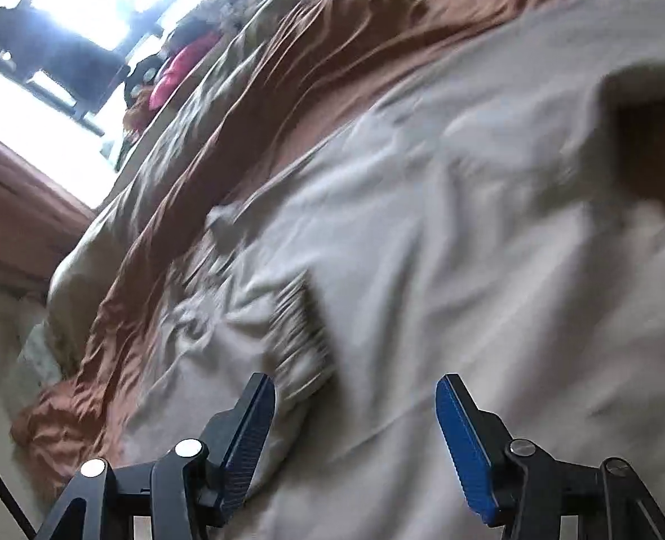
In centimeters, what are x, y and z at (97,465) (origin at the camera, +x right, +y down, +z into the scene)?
(-5.9, 4.7, 6.4)

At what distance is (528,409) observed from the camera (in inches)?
5.28

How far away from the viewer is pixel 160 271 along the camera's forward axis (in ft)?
2.145

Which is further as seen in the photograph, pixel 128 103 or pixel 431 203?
pixel 128 103

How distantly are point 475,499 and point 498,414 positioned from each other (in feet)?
0.284

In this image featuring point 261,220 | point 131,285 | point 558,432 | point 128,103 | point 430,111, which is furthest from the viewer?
point 128,103

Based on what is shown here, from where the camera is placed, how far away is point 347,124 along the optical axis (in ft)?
1.341

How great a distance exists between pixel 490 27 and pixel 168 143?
2.722 feet

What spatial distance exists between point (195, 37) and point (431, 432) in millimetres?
1614

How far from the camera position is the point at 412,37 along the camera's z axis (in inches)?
15.23

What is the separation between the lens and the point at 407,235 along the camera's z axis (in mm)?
253

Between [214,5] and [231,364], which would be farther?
[214,5]

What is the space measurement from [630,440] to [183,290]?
0.541m

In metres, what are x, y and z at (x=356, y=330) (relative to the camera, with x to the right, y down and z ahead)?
(0.017, 0.042, 0.246)

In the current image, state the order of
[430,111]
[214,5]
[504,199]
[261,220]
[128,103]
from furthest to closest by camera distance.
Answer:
[128,103] > [214,5] > [261,220] > [430,111] > [504,199]

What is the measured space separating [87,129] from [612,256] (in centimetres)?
248.3

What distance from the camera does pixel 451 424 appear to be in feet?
0.315

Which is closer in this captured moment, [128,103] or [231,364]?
[231,364]

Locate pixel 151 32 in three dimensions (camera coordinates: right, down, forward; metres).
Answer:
(-1.067, -1.404, 1.539)

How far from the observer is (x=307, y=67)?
1.660 feet

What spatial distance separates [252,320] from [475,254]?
0.721 feet

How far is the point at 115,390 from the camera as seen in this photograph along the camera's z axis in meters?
0.670

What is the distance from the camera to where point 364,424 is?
0.665 ft
